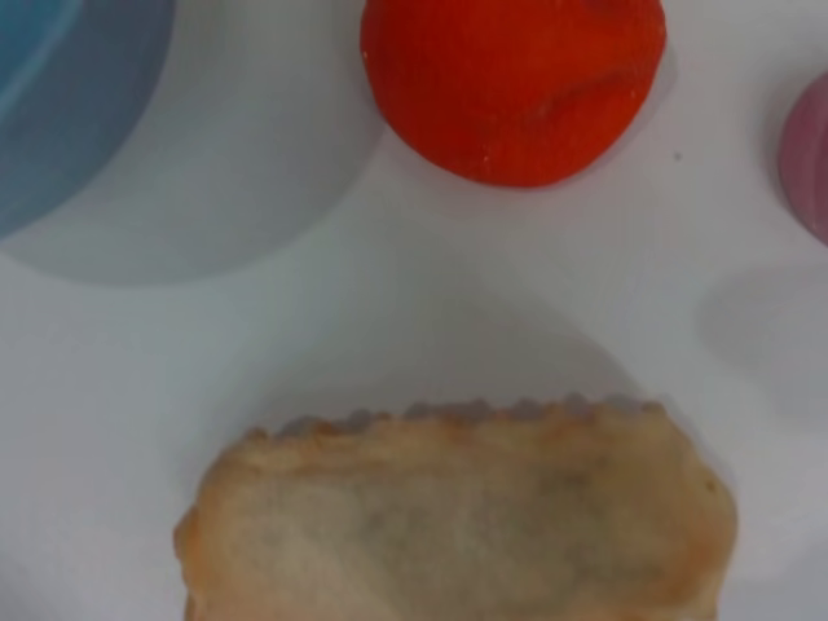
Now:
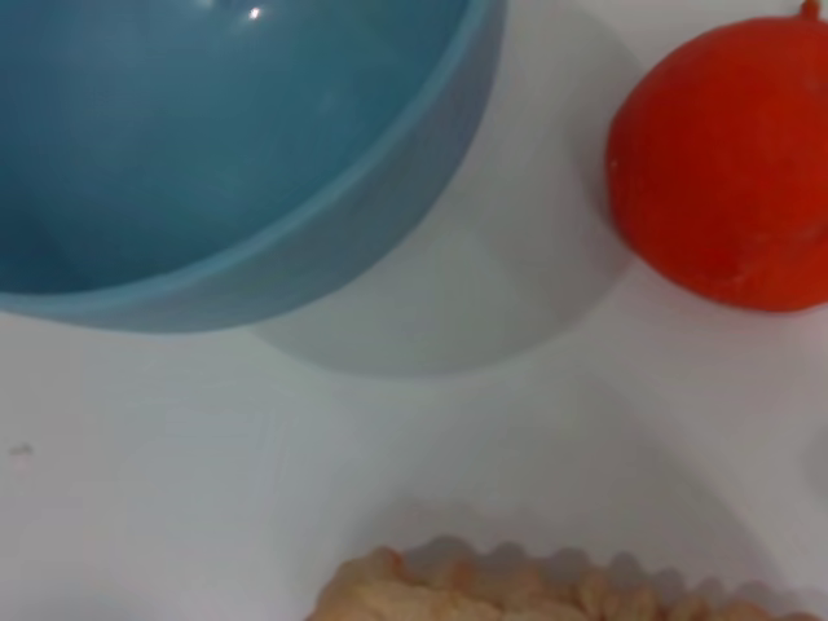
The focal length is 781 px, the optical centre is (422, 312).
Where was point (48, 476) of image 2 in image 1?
out of view
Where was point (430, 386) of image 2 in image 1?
[222, 291]
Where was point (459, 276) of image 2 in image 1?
[241, 181]
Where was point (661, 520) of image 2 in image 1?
[440, 386]
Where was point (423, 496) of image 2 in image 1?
[225, 393]
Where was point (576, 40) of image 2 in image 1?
out of view
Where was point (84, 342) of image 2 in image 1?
out of view
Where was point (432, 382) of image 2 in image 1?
[224, 287]
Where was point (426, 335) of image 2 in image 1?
[214, 243]
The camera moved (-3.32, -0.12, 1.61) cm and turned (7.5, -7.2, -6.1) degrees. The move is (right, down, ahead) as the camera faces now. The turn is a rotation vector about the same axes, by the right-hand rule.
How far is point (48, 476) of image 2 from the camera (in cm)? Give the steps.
In image 1: out of view, so can't triangulate
Depth by eye: about 23.2 cm
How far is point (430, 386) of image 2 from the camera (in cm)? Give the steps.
In image 1: (222, 291)
Lens distortion: small
With the camera's turn undone = (222, 291) rotated by (-7.5, 7.2, 6.1) degrees = (321, 377)
Disparity in x = 321 - 430 = -109 px
Pixels from centre = 321 - 422 = -101 px
Depth = (focal length * move right - pixels from centre * move ahead) / disparity = (781 * (-3.32) - (-101) * 1.61) / (-109) = (-2592.92 - (-162.61)) / (-109) = -2430.31 / (-109) = 22.3 cm
